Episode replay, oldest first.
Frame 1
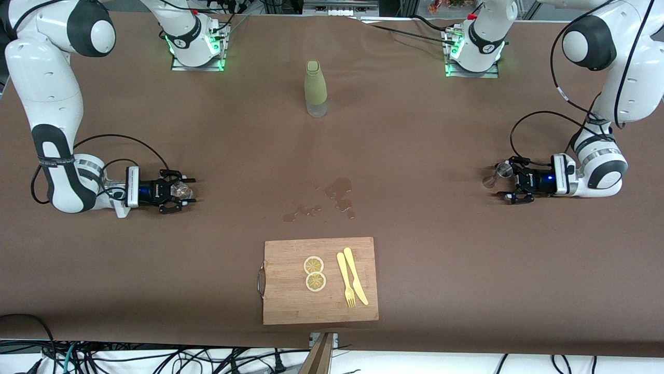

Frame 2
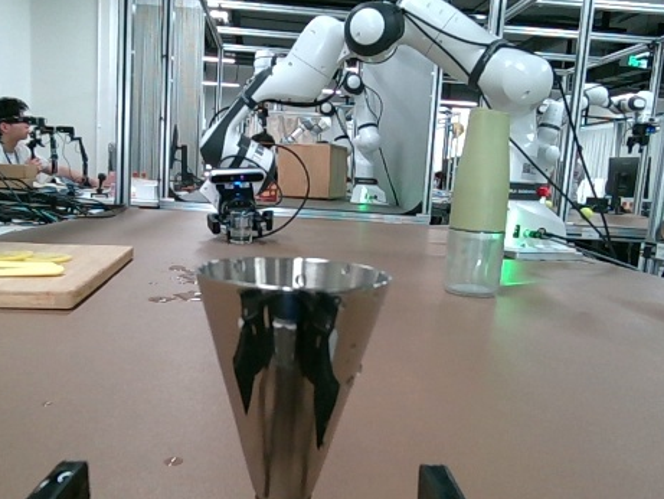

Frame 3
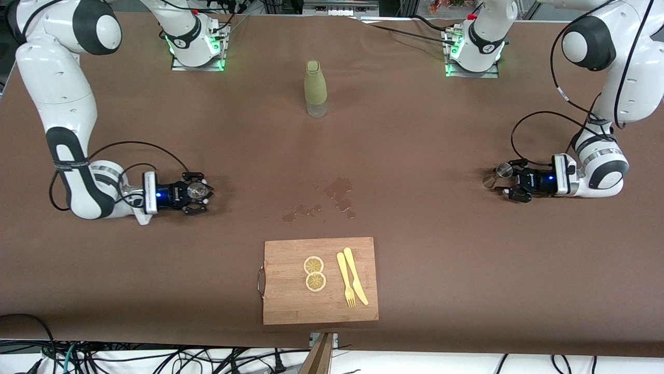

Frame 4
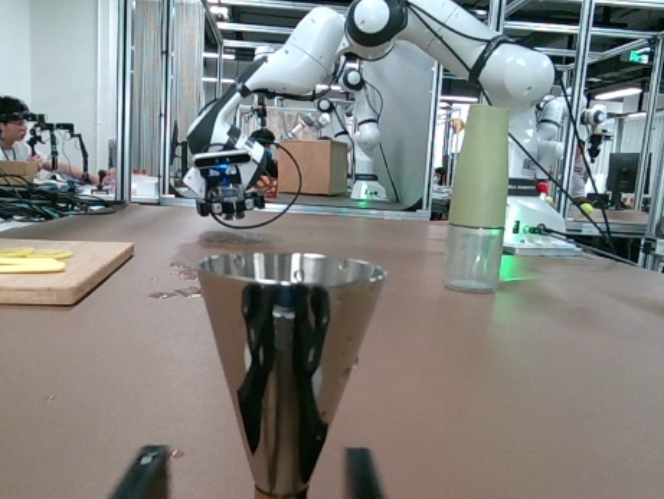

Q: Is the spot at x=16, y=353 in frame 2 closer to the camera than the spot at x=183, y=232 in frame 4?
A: yes
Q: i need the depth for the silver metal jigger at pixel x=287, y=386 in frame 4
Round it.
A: 0.12 m
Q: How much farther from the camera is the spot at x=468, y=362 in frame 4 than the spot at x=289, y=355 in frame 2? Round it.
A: 0.32 m
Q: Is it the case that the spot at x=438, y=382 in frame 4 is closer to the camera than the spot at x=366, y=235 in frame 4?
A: yes
